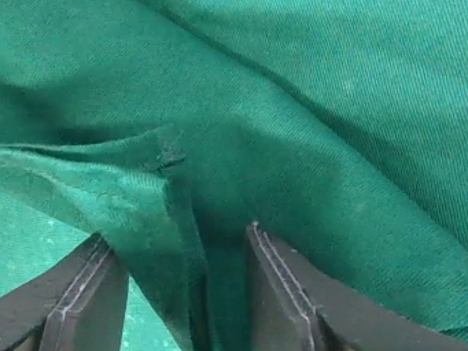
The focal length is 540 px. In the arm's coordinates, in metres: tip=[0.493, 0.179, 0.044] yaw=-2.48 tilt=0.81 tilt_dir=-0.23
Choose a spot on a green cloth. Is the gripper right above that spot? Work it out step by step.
Green cloth: at (349, 44)
Spot straight below the gripper: (175, 233)
Error right in the image ≈ 0.035 m
Error up in the image ≈ 0.051 m
Image right, in the arm's axes = (cos(yaw), sin(yaw)) = (cos(-2.48), sin(-2.48)) = (-0.789, -0.614)
Image up, in the arm's axes = (-sin(yaw), cos(yaw)) = (0.614, -0.789)
Move = error right × image right + error up × image up = 0.035 × (-0.789, -0.614) + 0.051 × (0.614, -0.789) = (0.004, -0.062) m
New position = tip + move = (0.493, 0.179) + (0.004, -0.062) = (0.497, 0.117) m
Length of the move = √(0.004² + (-0.062)²) = 0.062 m
Lined up (within 0.02 m)? 0.062 ≥ 0.02, so no
